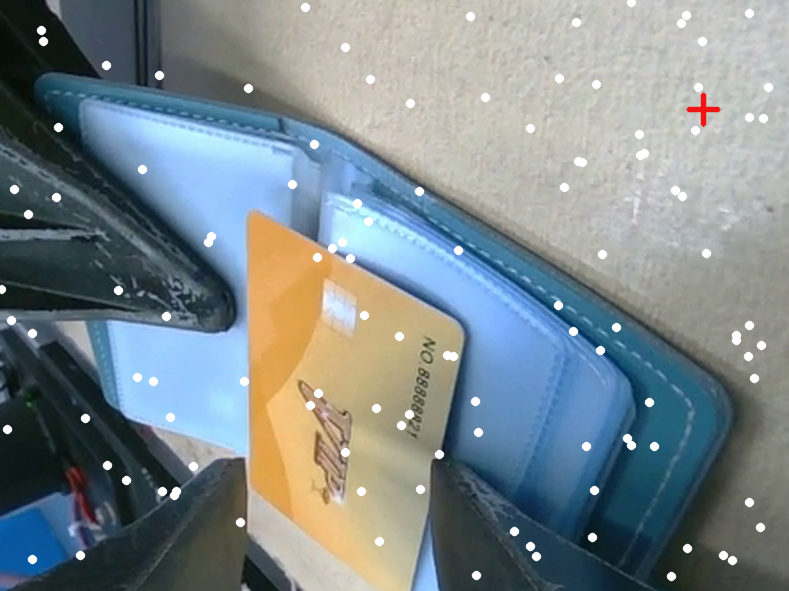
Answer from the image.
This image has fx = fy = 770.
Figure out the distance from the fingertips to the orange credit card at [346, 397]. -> 2 cm.
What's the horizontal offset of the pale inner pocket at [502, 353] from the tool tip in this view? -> Right by 3 cm.
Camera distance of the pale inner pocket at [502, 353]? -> 13 cm.
